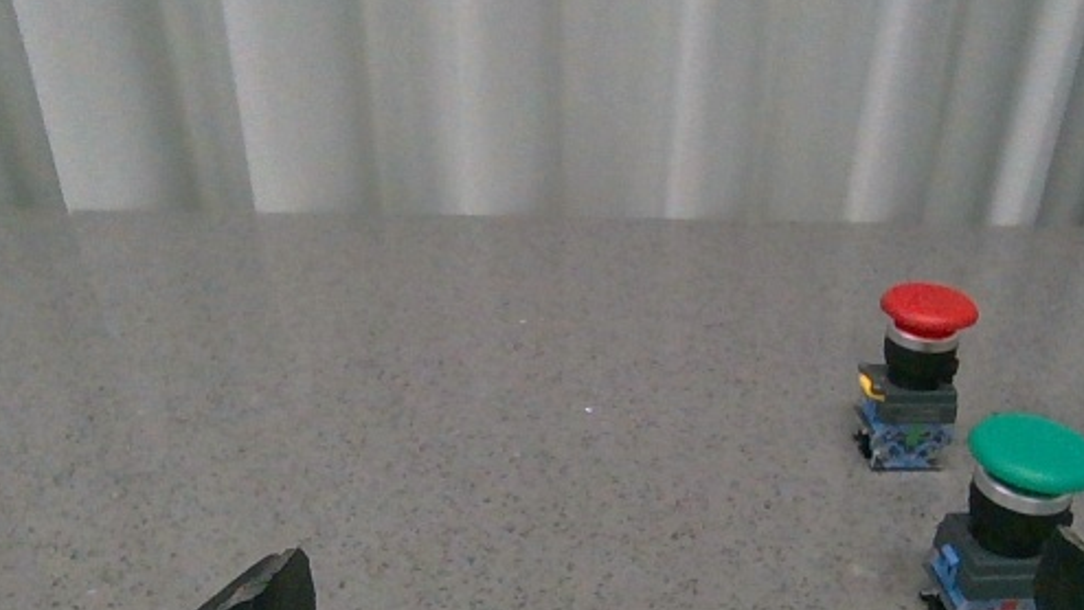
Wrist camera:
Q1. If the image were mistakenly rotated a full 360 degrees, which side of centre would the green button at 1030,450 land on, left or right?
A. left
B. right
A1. B.

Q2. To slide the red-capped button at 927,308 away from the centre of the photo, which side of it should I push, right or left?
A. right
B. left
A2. B.

